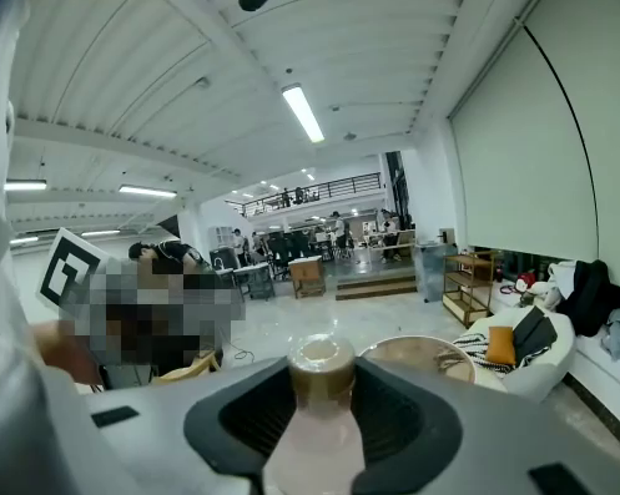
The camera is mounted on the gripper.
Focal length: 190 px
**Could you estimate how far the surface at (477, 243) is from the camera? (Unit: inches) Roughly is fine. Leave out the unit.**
74

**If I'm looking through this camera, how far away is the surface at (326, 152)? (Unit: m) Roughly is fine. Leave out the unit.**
3.56

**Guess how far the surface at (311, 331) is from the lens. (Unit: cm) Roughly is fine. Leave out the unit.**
223

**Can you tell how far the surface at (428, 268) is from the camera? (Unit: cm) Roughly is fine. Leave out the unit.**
225

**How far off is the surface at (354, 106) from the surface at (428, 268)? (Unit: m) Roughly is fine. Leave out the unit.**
2.46

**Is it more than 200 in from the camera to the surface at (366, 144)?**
No

